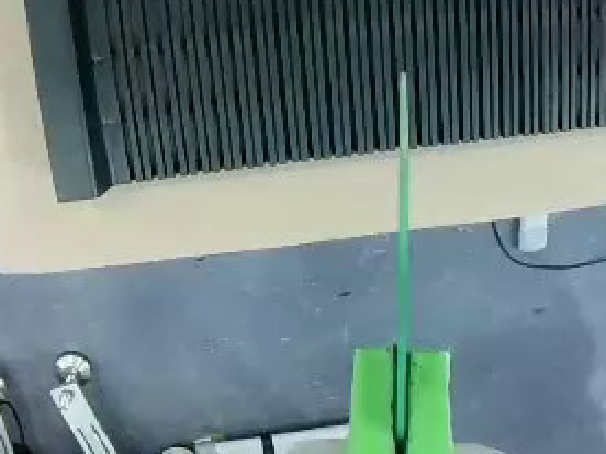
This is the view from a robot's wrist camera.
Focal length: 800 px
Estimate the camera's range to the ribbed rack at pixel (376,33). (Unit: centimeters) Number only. 52.4
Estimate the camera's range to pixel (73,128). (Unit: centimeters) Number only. 50.0
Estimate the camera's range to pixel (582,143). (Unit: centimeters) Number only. 58.7
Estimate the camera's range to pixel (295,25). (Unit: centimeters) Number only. 51.5
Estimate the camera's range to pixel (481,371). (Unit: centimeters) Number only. 172.2
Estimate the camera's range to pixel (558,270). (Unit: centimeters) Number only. 165.5
